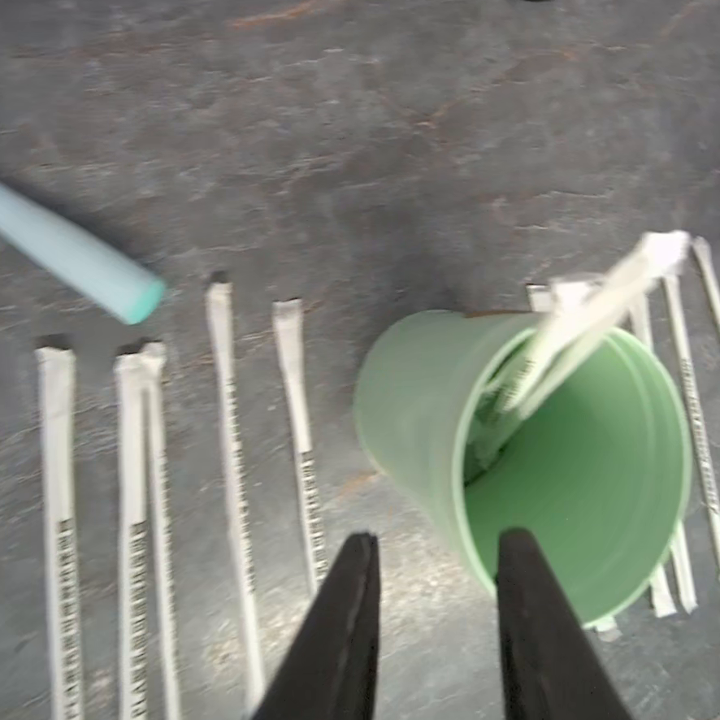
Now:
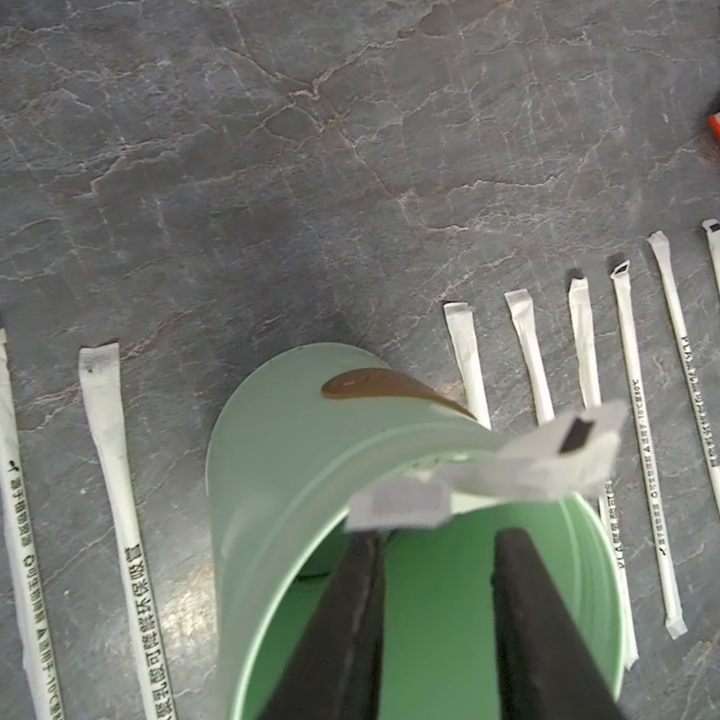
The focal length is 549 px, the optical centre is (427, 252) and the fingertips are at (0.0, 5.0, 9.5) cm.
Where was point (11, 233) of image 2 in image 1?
[233, 217]
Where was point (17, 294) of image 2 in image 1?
[235, 260]
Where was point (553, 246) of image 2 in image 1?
[613, 245]
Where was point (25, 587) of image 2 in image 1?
[234, 474]
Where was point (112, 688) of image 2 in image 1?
[287, 563]
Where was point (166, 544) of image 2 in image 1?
[326, 455]
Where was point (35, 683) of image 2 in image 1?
[236, 550]
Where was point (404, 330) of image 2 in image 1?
[498, 304]
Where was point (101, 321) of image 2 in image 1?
[288, 283]
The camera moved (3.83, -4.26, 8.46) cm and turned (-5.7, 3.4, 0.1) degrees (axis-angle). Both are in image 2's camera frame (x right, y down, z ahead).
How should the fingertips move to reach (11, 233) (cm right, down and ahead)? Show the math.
Same point in image 1: (233, 217)
Lens distortion: small
With the camera's turn undone = (233, 217) rotated by (5.7, -3.4, -0.1) degrees = (193, 161)
Shift in x = 193 - 11 = 182 px
Pixels from centre = 193 - 427 = -234 px
Depth = (focal length * move right - pixels from centre * move ahead) / shift = (549 * 3.83 - (-234) * 8.46) / 182 = (2102.67 - (-1979.64)) / 182 = 4082.31 / 182 = 22.4 cm
Right of the camera = (x - centre x) * depth / focal length = (11 - 427) * 22.4 / 549 = -17.0 cm
Down from the camera = (y - centre y) * depth / focal length = (233 - 252) * 22.4 / 549 = -0.8 cm
Offset = (right, down, depth) - fingertips = (-17.0, -0.8, 22.4) - (0.0, 5.0, 9.5) = (-17.0, -5.8, 12.9) cm
Between the fingers? no
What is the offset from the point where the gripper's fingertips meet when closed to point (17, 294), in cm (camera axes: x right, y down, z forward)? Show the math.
Same point in image 1: (235, 260)
Lens distortion: small
With the camera's turn undone = (235, 260) rotated by (5.7, -3.4, -0.1) degrees = (197, 205)
Shift in x = 197 - 17 = 180 px
Pixels from centre = 197 - 427 = -230 px
Depth = (focal length * move right - pixels from centre * move ahead) / shift = (549 * 3.83 - (-230) * 8.46) / 180 = (2102.67 - (-1945.8)) / 180 = 4048.47 / 180 = 22.5 cm
Right of the camera ≈ -16.9 cm
Down from the camera ≈ 1.6 cm
Offset = (right, down, depth) - fingertips = (-16.9, 1.6, 22.5) - (0.0, 5.0, 9.5) = (-16.9, -3.4, 13.0) cm
Between the fingers? no
